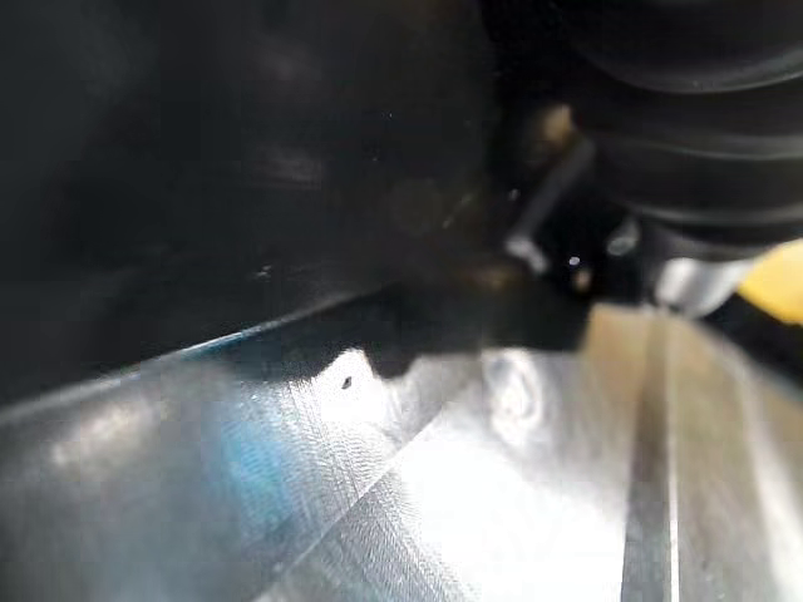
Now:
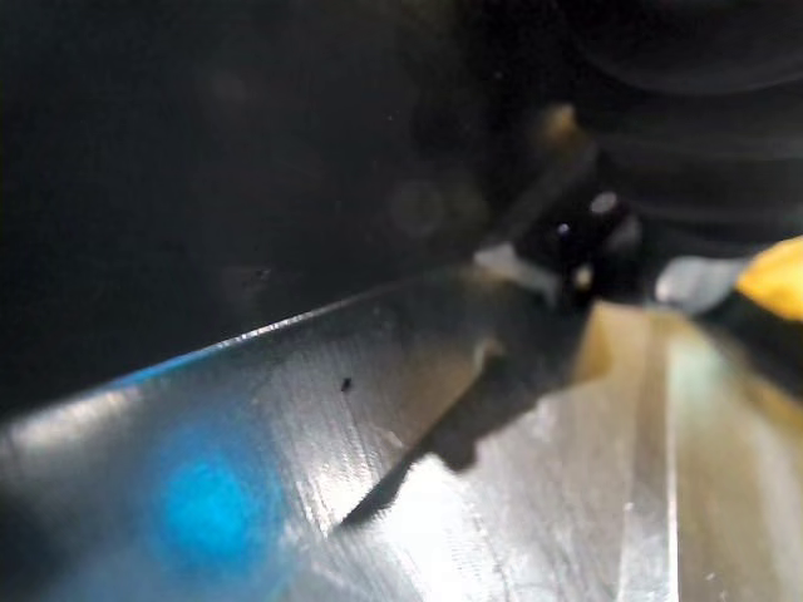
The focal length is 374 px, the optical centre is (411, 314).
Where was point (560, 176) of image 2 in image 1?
on the gripper
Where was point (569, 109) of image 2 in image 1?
on the gripper
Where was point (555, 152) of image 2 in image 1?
on the gripper
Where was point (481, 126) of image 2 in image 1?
on the gripper
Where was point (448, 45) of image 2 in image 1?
on the gripper
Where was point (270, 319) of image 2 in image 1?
on the gripper
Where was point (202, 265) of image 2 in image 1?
on the gripper
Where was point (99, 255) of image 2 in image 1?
on the gripper
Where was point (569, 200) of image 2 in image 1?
on the gripper
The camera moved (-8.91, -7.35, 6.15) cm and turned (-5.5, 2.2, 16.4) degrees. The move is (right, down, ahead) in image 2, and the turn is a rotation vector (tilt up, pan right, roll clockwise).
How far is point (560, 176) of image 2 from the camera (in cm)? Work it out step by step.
In image 1: it moves with the camera, so can't triangulate
Depth by eye: about 8.7 cm
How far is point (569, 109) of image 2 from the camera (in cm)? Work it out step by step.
In image 1: it moves with the camera, so can't triangulate
Depth by eye: about 7.4 cm
